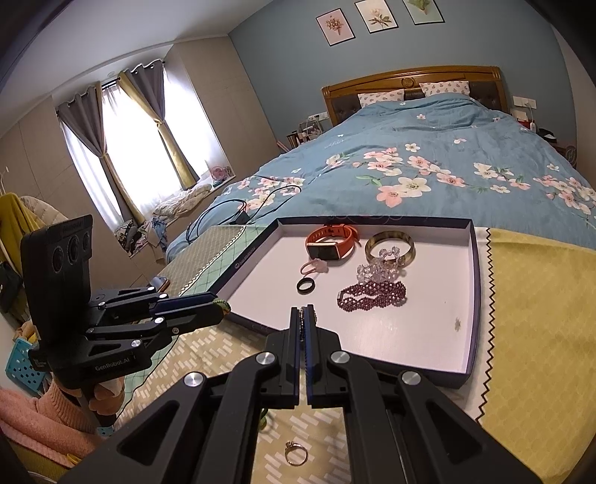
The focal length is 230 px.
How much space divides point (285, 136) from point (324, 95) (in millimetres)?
867

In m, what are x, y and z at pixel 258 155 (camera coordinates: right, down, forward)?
(-0.511, -1.288, 2.644)

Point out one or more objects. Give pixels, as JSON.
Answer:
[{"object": "small gold ring", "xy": [296, 452]}]

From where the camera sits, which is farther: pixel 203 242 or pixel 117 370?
pixel 203 242

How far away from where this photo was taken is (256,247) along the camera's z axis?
13.92 inches

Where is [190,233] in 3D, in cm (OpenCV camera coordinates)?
(-51.3, -11.3, 99.1)

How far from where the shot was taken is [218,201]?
1.092 m

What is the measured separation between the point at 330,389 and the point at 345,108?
2.452m

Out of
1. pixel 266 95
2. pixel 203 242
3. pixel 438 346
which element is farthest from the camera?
pixel 266 95

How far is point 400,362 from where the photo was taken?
0.162 metres

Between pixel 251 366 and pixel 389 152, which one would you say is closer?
pixel 251 366

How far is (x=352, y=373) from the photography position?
2.80 inches

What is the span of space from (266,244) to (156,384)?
273mm

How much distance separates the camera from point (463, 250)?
221mm

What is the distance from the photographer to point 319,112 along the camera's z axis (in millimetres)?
2208

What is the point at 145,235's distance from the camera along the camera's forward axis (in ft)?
5.935

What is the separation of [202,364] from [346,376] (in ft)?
0.725

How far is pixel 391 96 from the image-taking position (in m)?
1.488
